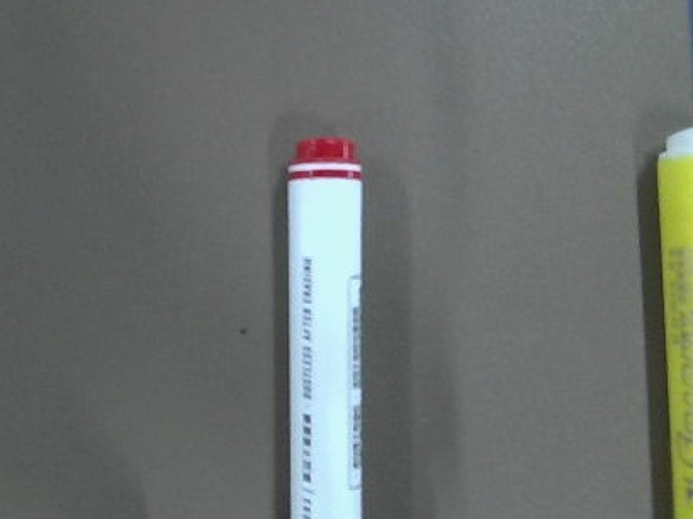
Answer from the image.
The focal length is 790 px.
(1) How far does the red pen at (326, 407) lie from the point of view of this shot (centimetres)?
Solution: Depth: 16.4 centimetres.
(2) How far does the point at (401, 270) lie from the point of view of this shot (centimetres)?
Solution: Depth: 17.9 centimetres.
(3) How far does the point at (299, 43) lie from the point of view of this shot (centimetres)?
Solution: Depth: 17.7 centimetres.
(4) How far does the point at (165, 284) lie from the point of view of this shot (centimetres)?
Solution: Depth: 17.6 centimetres.
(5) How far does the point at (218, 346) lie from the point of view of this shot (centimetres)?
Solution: Depth: 17.7 centimetres.
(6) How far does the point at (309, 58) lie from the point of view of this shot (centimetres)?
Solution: Depth: 17.7 centimetres.
